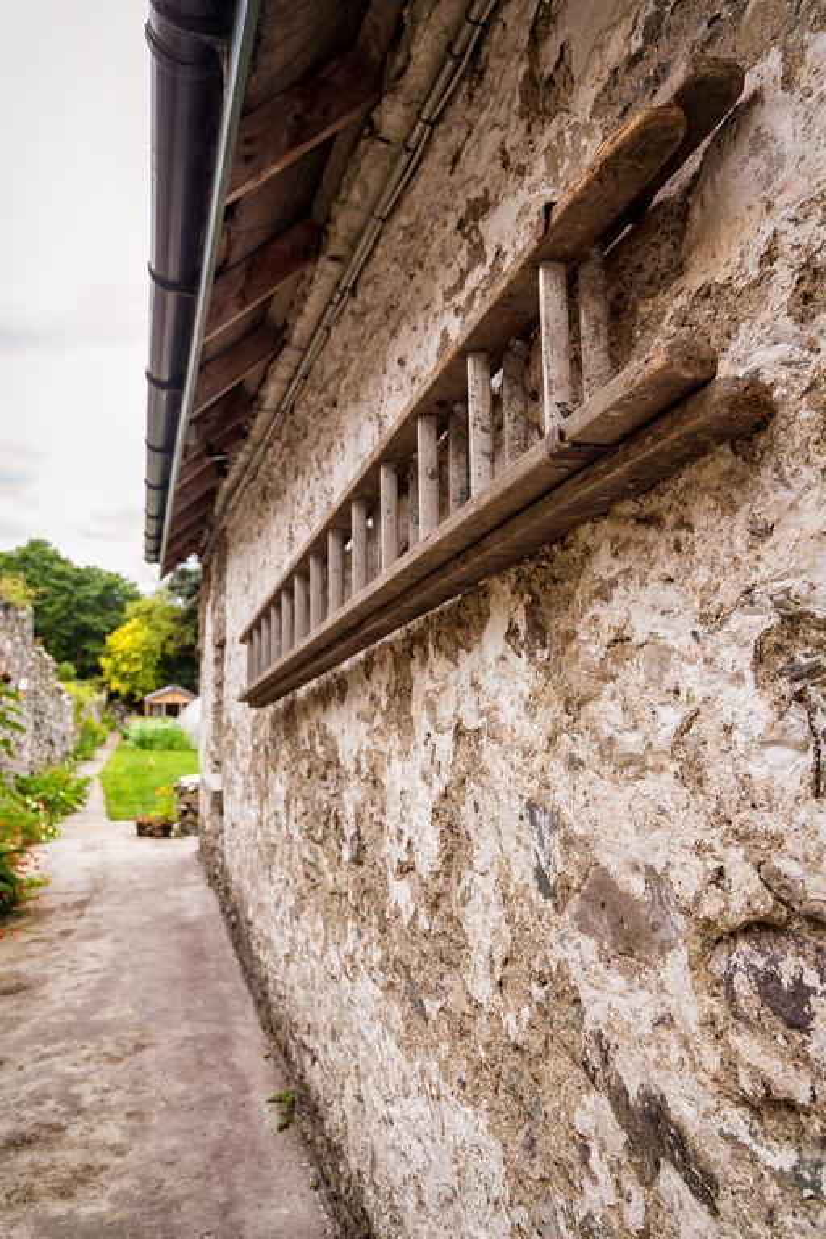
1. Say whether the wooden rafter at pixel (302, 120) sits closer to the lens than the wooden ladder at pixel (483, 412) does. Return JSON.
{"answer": false}
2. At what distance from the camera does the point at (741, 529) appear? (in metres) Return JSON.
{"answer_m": 1.155}
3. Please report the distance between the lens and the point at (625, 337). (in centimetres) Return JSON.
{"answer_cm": 138.7}
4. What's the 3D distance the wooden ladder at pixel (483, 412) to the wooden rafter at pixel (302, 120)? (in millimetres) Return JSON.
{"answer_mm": 1138}
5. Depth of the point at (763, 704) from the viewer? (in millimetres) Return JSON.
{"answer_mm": 1114}
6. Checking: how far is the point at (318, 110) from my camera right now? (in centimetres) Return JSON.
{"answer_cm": 216.1}
